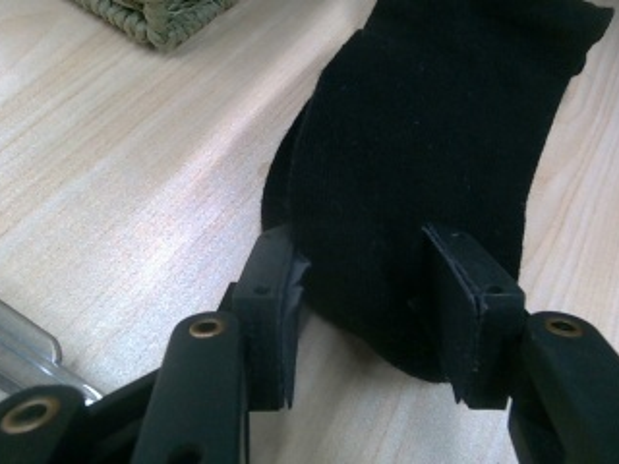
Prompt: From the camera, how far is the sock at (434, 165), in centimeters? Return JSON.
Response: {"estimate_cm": 10.5}

